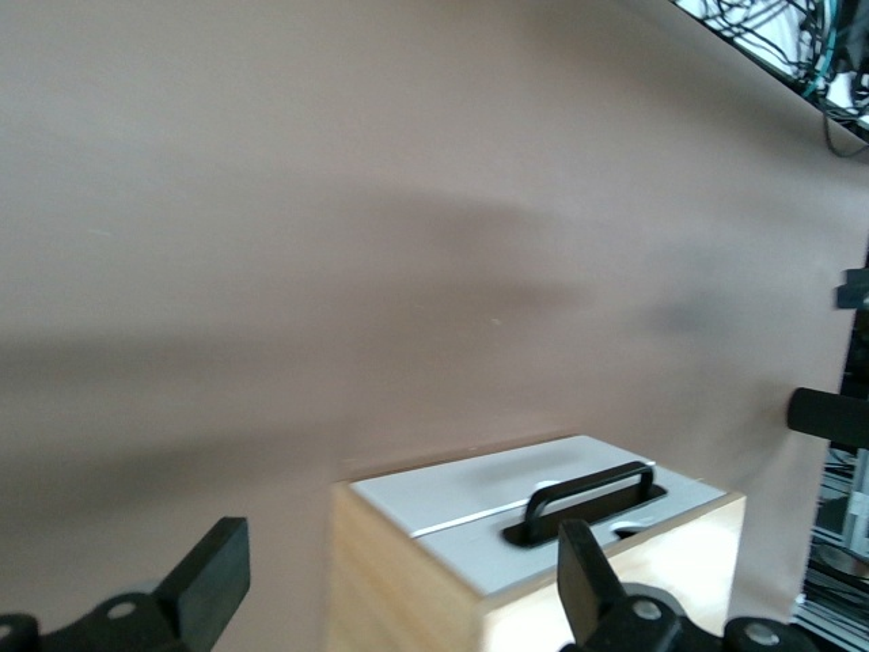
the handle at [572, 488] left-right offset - 0.122 m to the right
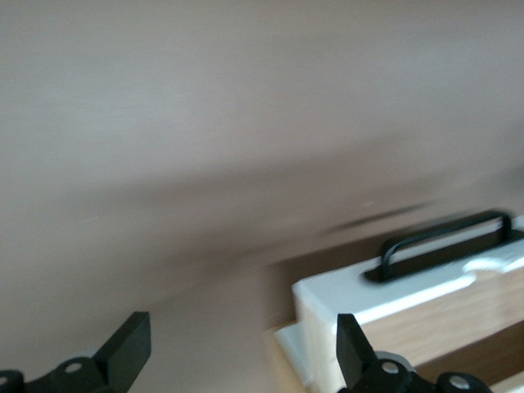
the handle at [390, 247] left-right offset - 0.135 m to the right
